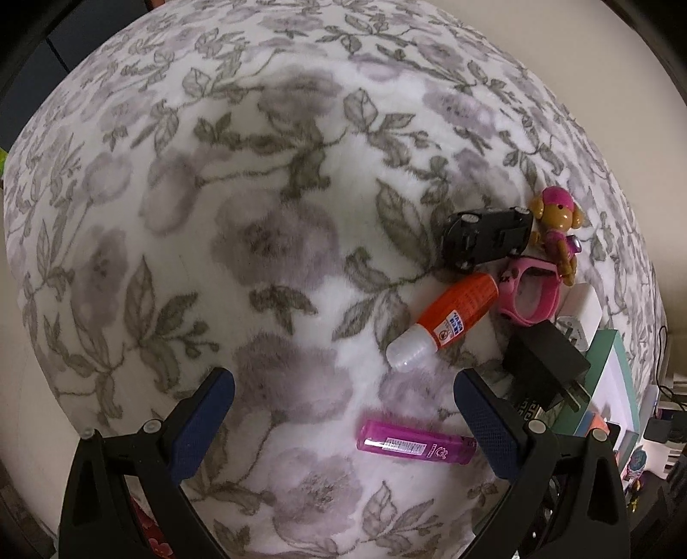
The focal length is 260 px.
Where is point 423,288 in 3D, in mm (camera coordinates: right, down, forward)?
(48, -4, 151)

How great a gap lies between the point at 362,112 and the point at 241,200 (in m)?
0.109

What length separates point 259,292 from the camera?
137mm

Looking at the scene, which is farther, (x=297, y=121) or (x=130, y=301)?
(x=297, y=121)

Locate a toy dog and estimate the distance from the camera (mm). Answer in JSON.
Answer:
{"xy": [558, 228], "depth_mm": 153}

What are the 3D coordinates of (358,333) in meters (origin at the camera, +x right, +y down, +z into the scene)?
(0.009, 0.021, 0.143)

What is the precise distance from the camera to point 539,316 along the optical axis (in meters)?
0.158

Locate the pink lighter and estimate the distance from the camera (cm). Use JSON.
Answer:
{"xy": [416, 445], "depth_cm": 13.1}

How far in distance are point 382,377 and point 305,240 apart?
88mm

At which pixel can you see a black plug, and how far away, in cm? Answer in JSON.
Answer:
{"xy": [545, 361], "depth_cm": 12.0}

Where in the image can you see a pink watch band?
(530, 297)

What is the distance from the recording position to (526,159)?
17.9 centimetres

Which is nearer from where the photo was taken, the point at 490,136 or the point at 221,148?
the point at 221,148

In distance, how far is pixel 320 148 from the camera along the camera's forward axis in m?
0.151

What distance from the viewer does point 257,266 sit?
13.9 cm

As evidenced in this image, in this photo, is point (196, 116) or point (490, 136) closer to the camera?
point (196, 116)

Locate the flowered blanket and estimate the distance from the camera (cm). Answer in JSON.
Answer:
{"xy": [257, 215], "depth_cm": 14.1}

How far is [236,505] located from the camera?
4.71 inches

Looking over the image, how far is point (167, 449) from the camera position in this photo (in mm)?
56

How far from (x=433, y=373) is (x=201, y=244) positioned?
0.156 m

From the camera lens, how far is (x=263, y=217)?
142 mm

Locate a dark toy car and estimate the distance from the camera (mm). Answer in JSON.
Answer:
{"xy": [485, 237], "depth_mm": 136}

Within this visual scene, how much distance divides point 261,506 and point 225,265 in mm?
151
